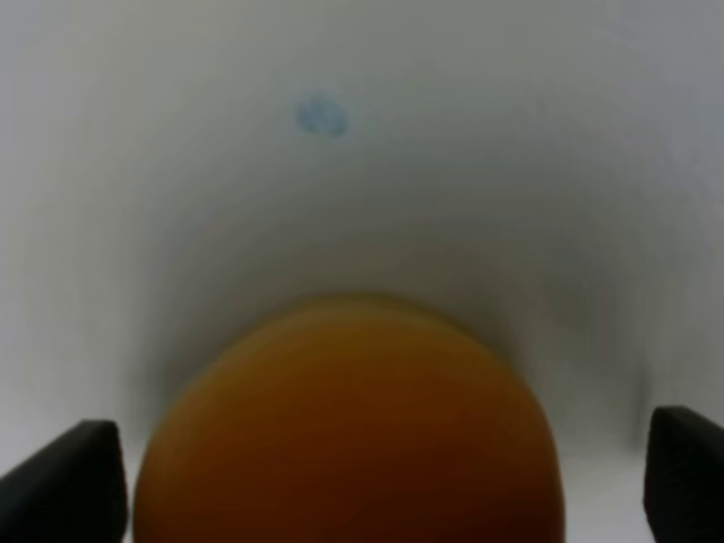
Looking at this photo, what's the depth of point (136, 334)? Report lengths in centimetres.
13.2 centimetres

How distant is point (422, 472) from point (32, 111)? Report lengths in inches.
3.4 inches

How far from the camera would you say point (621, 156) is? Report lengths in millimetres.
118 millimetres

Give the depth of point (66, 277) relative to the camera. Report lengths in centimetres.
12.7 centimetres

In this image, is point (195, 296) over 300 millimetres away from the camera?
no

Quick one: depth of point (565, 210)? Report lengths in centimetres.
12.2 centimetres

